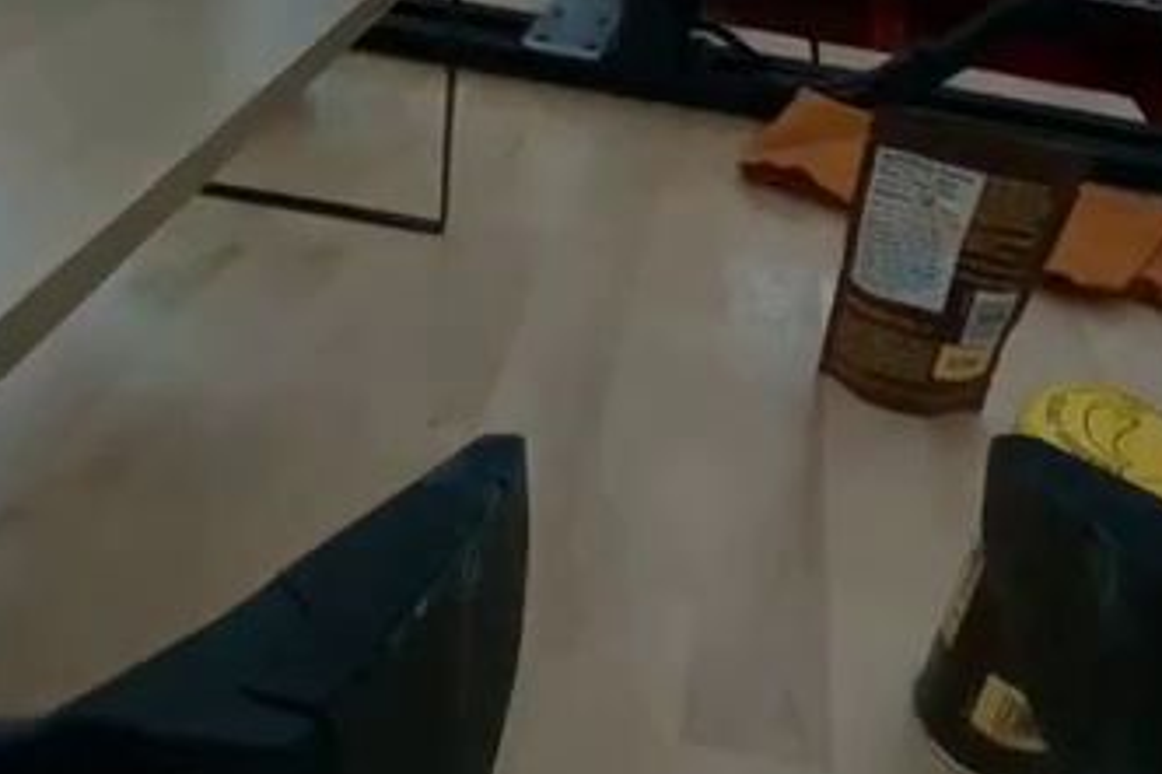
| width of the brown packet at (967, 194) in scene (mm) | 73 |
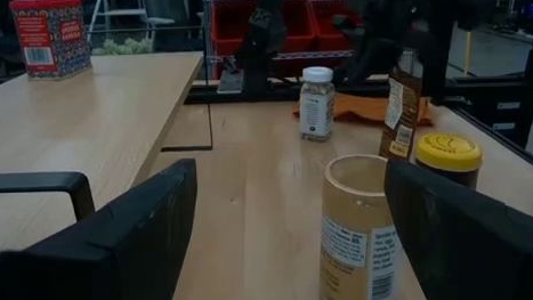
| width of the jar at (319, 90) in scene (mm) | 48 |
